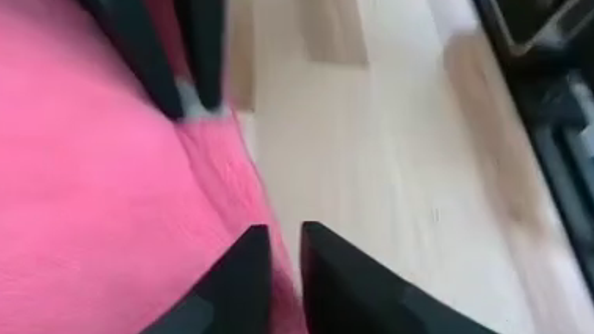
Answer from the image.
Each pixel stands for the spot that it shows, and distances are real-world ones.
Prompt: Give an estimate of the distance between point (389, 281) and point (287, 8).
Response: 14.9cm

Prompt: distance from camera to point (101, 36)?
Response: 15.3cm

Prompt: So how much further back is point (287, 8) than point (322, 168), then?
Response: 4.0cm

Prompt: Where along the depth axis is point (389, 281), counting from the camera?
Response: 7.8cm

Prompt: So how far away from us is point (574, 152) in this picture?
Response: 19.4cm

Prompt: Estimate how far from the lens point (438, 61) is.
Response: 20.6cm

